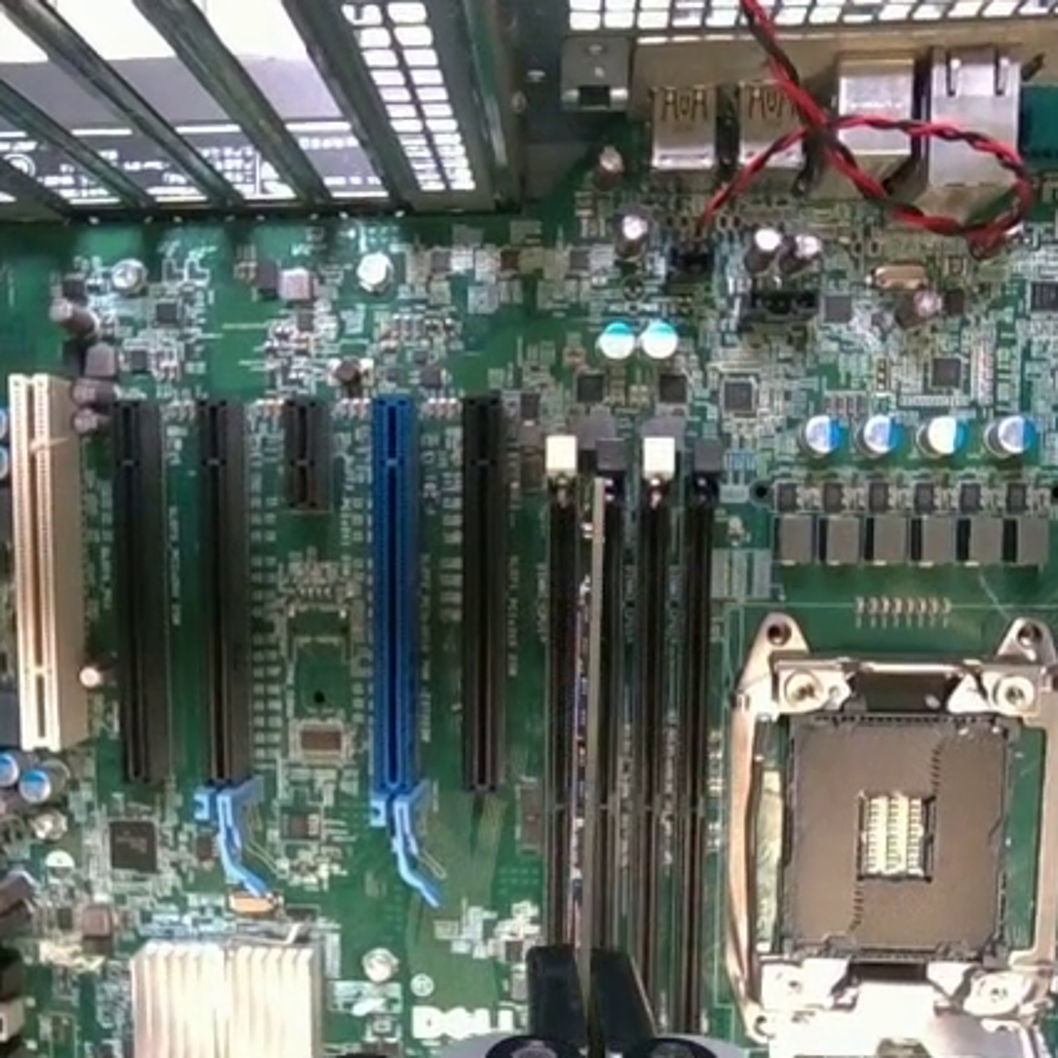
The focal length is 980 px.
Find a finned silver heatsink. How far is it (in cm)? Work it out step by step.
Location: (225, 1021)
Edge pixels: (134, 1032), (321, 1027)
Apparent span = √((321 − 134)² + (1032 − 1027)²) = 187 px
Actual span ≈ 4.5 cm
Depth = focal length × actual span / apparent span = 980 × 4.5 / 187 = 23.6 cm
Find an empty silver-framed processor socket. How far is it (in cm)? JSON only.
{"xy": [904, 835], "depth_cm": 22.8}
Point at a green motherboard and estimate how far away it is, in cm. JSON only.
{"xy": [334, 327], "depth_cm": 22.9}
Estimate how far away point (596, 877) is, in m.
0.233
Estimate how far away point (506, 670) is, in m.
0.231
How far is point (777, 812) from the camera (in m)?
0.229
